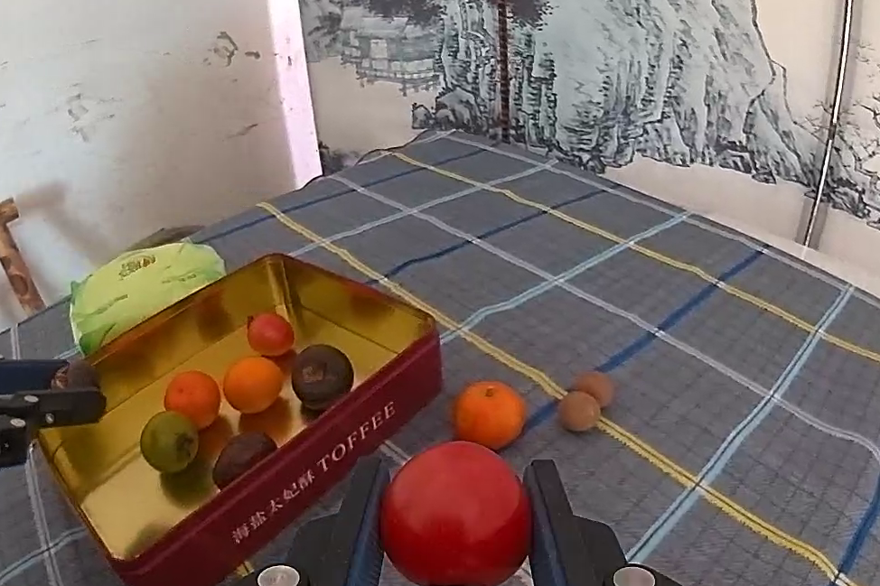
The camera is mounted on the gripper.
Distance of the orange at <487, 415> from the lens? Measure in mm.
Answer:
306 millimeters.
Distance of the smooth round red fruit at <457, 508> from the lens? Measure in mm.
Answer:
103 millimeters.
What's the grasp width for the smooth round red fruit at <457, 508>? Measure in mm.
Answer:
30 millimeters.
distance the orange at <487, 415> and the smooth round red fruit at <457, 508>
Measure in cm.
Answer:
20.5 centimeters.
